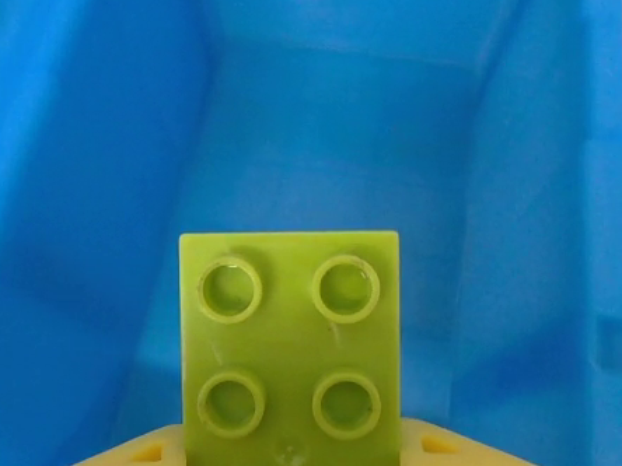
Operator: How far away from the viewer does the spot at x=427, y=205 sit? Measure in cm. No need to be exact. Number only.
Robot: 24
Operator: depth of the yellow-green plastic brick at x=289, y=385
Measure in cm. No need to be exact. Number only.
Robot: 7
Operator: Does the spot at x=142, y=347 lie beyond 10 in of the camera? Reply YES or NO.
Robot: NO
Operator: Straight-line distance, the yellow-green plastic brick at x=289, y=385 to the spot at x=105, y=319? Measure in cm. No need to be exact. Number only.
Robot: 13
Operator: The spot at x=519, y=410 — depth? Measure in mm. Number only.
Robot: 141
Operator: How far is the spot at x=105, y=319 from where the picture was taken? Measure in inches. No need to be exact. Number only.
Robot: 7
